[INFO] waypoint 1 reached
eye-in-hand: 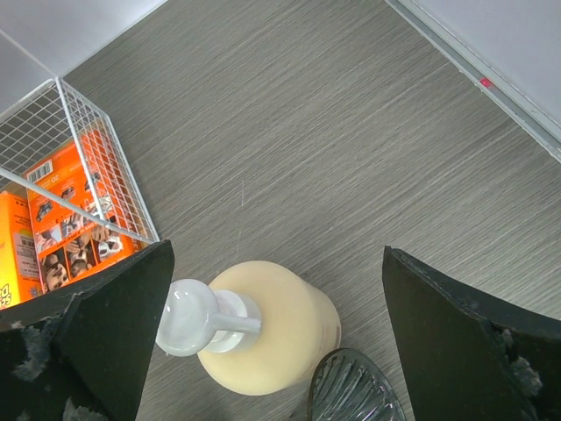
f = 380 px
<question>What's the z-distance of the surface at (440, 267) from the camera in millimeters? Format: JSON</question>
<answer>{"value_mm": 303}</answer>
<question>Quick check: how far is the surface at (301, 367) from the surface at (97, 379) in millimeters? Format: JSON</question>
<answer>{"value_mm": 138}</answer>
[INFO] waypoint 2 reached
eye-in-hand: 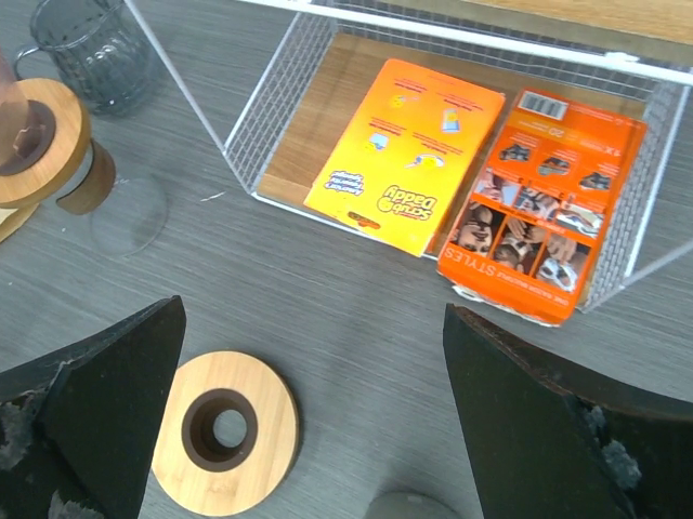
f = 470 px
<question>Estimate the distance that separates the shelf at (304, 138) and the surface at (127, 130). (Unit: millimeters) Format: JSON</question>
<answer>{"value_mm": 200}</answer>
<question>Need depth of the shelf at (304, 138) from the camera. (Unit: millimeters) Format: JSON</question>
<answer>{"value_mm": 437}</answer>
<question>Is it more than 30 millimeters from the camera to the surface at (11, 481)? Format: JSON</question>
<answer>{"value": true}</answer>
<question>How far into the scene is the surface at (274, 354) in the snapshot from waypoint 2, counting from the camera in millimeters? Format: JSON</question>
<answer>{"value_mm": 389}</answer>
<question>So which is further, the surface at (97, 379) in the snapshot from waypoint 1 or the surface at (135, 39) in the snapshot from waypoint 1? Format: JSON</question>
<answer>{"value": "surface at (135, 39) in the snapshot from waypoint 1"}</answer>
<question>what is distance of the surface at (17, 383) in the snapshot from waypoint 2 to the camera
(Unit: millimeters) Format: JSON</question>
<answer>{"value_mm": 78}</answer>
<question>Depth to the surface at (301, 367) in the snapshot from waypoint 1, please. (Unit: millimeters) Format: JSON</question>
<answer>{"value_mm": 209}</answer>
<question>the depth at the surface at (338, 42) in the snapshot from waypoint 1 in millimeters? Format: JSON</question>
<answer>{"value_mm": 403}</answer>
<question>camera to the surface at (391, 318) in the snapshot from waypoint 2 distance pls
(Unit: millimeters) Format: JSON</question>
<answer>{"value_mm": 388}</answer>
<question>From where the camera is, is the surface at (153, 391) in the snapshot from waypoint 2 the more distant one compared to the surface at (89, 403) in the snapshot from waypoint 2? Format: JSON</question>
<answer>{"value": true}</answer>
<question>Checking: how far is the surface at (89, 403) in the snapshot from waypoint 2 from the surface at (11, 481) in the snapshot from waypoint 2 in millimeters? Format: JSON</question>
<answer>{"value_mm": 23}</answer>
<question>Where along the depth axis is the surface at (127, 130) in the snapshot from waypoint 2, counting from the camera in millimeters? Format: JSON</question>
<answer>{"value_mm": 482}</answer>
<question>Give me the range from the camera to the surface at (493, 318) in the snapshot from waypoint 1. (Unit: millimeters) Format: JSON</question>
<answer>{"value_mm": 78}</answer>
